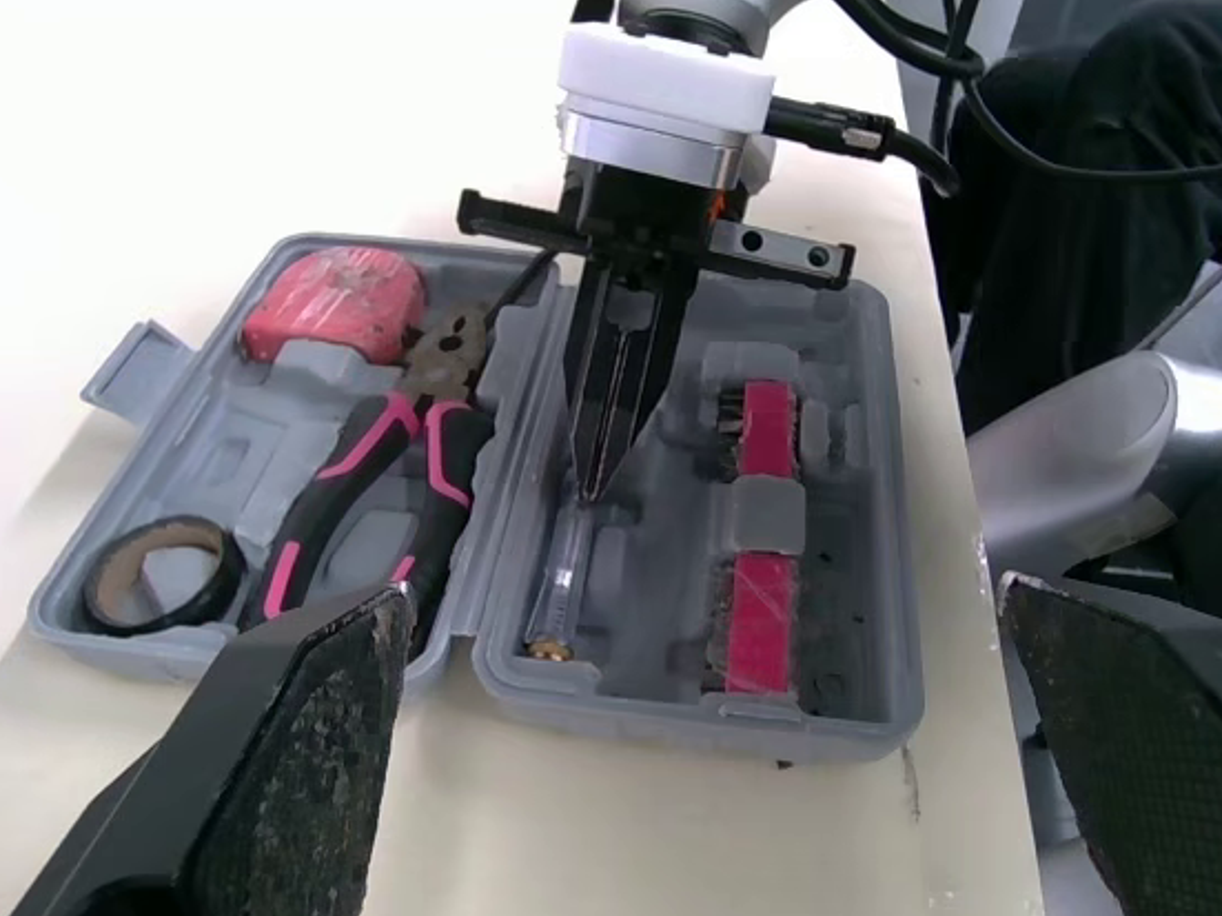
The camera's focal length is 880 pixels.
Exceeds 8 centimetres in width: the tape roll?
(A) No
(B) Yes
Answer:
A
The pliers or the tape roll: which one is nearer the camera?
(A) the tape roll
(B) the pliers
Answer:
A
